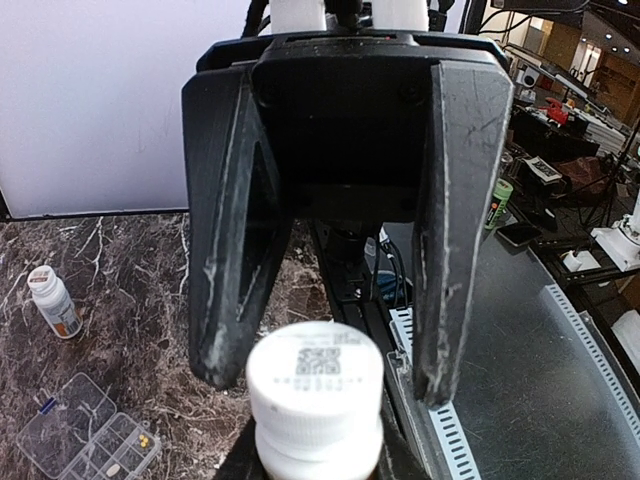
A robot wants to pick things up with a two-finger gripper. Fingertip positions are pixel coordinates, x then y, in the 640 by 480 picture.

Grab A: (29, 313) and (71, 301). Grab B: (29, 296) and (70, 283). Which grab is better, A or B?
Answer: B

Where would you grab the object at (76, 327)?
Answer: [[29, 307], [69, 280]]

